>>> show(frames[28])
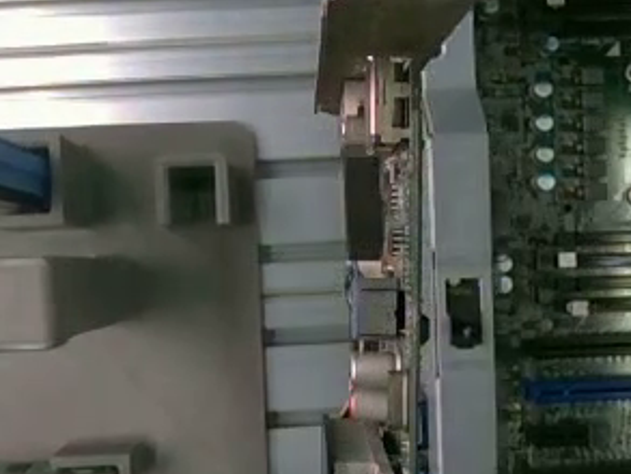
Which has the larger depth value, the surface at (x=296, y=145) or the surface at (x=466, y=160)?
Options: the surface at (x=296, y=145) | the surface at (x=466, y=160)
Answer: the surface at (x=296, y=145)
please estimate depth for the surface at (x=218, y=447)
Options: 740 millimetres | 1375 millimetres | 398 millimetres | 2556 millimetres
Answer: 398 millimetres
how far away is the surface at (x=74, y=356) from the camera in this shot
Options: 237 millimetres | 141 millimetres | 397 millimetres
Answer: 397 millimetres
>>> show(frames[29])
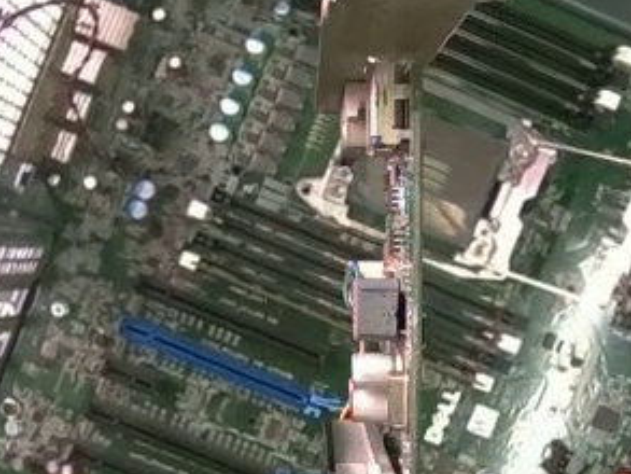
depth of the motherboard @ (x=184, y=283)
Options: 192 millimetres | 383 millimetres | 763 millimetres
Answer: 383 millimetres
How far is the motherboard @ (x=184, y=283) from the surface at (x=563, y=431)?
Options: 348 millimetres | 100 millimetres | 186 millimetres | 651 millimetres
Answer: 186 millimetres
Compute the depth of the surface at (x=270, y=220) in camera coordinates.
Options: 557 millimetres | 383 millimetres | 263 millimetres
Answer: 383 millimetres
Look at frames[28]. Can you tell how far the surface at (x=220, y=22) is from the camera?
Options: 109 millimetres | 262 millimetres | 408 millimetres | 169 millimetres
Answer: 408 millimetres
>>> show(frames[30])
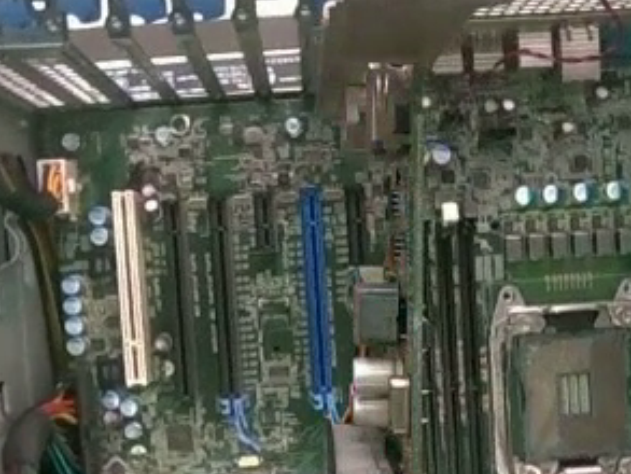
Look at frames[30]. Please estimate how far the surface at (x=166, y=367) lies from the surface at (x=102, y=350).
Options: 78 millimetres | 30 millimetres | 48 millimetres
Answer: 30 millimetres
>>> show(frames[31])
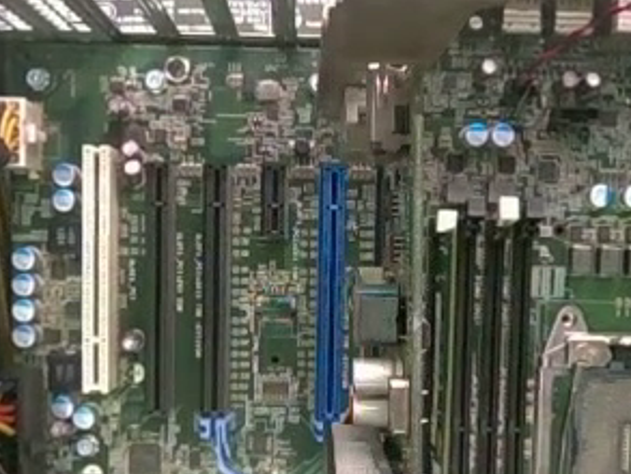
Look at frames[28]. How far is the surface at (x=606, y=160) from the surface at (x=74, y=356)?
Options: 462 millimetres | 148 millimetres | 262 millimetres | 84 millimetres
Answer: 262 millimetres
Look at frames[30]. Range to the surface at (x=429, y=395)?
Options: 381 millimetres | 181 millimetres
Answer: 381 millimetres
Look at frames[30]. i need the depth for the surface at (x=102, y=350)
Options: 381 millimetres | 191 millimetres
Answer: 381 millimetres
